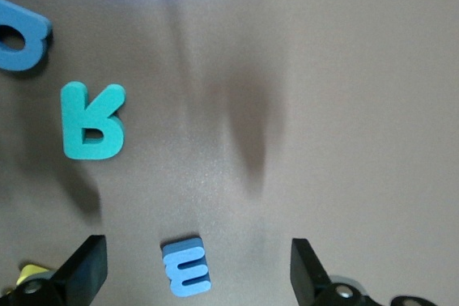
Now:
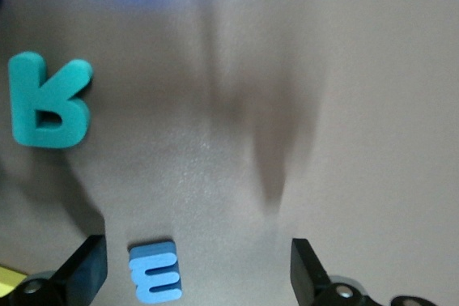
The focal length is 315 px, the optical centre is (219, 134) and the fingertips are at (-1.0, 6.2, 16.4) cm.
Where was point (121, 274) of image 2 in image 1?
[156, 270]
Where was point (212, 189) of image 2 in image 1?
[231, 186]
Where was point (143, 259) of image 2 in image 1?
[175, 254]
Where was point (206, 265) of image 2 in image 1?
[230, 257]
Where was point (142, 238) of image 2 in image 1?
[173, 235]
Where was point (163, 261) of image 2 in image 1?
[192, 255]
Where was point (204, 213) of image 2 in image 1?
[225, 209]
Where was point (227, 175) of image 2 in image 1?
[242, 172]
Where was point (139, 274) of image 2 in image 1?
[172, 268]
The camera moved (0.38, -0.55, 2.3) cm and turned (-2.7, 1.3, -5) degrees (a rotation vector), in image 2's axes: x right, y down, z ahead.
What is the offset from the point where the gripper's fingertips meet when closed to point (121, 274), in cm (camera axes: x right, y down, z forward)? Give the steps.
In image 1: (156, 270)
Lens distortion: small
With the camera's turn undone = (156, 270) rotated by (2.7, -1.3, 5) degrees = (139, 247)
Shift in y = 247 − 274 = -27 px
Pixels from centre = 247 − 134 = 113 px
Depth = (focal length × move down − pixels from centre × move ahead) / shift = (315 × (-0.55) − 113 × 2.3) / (-27) = (-173.25 − 259.9) / (-27) = -433.15 / (-27) = 16.0 cm
Right of the camera = (x − centre x) × depth / focal length = (121 − 219) × 16.0 / 315 = -5.0 cm
Down from the camera = (y − centre y) × depth / focal length = (274 − 134) × 16.0 / 315 = 7.1 cm
Offset = (right, down, depth) − fingertips = (-5.0, 7.1, 16.0) − (-1.0, 6.2, 16.4) = (-4.0, 0.9, -0.4) cm
Would the fingertips close on that exact spot? maybe
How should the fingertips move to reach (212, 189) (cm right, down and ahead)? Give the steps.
In image 1: (231, 186)
Lens distortion: small
With the camera's turn undone = (231, 186) rotated by (2.7, -1.3, 5) degrees = (220, 171)
Shift in y = 171 − 189 = -18 px
Pixels from centre = 171 − 134 = 37 px
Depth = (focal length × move down − pixels from centre × move ahead) / shift = (315 × (-0.55) − 37 × 2.3) / (-18) = (-173.25 − 85.1) / (-18) = -258.35 / (-18) = 14.4 cm
Right of the camera = (x − centre x) × depth / focal length = (212 − 219) × 14.4 / 315 = -0.3 cm
Down from the camera = (y − centre y) × depth / focal length = (189 − 134) × 14.4 / 315 = 2.5 cm
Offset = (right, down, depth) − fingertips = (-0.3, 2.5, 14.4) − (-1.0, 6.2, 16.4) = (0.7, -3.7, -2.0) cm
Would the fingertips close on that exact spot? no
